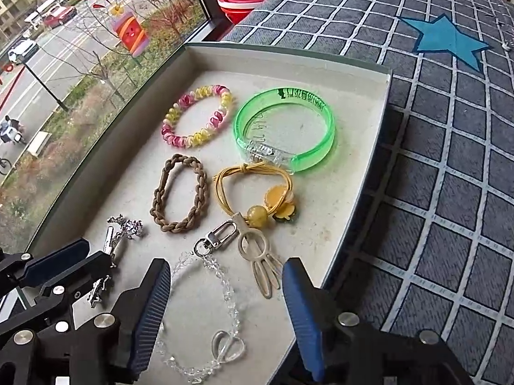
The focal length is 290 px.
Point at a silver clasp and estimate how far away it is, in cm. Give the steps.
Position in the image: (218, 238)
Opposite edges: (195, 254), (236, 225)
Size in the image = sqrt((236 - 195)**2 + (254 - 225)**2) = 50 px
Actual size ~ 3.3 cm
Distance from the camera = focal length * actual size / size in the image = 290 * 3.3 / 50 = 19.1 cm
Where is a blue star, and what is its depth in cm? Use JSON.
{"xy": [440, 35], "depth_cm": 22.3}
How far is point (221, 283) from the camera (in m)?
0.172
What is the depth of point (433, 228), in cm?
14.7
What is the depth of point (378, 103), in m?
0.201
